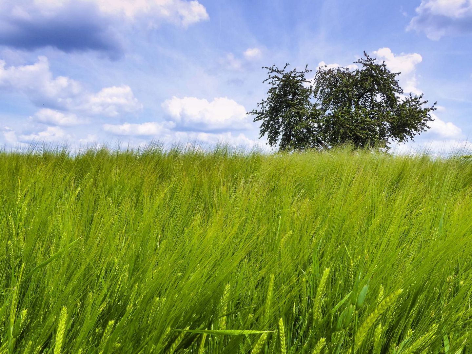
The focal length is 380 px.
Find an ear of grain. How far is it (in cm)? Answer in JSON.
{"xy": [375, 317], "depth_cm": 40.1}
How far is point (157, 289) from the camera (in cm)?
49.5
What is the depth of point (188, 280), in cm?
49.3
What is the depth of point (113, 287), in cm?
52.8
